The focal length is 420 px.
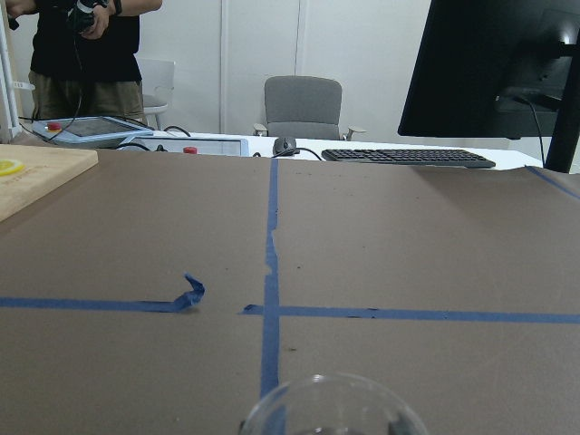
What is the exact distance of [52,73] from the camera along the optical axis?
145.6 centimetres

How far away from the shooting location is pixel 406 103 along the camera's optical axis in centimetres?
68.0

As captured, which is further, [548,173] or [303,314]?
[548,173]

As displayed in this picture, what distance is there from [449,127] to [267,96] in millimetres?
1693

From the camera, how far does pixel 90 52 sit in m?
1.455

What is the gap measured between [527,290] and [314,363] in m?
0.191

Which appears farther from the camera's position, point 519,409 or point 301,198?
point 301,198

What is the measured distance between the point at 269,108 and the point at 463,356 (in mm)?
2175

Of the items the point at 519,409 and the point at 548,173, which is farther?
the point at 548,173

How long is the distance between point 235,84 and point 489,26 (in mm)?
1931

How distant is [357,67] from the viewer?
2433 mm

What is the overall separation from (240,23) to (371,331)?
2354 mm

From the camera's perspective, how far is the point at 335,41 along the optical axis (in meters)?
2.371

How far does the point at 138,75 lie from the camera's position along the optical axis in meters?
1.608

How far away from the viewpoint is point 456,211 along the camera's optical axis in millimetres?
473

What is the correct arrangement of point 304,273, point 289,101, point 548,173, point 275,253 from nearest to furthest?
1. point 304,273
2. point 275,253
3. point 548,173
4. point 289,101

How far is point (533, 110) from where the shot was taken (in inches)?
29.74

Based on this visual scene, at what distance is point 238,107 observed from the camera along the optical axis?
8.083ft

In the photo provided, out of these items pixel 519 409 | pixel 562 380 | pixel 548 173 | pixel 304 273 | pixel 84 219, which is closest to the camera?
pixel 519 409

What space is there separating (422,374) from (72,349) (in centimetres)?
18.9

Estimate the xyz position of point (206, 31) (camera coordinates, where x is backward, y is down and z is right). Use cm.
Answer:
(-229.9, -101.5, -46.6)

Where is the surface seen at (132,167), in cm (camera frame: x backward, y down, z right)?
(-54.8, -6.4, -20.7)

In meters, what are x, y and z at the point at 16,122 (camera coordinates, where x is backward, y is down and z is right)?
(-0.593, -0.133, -0.390)
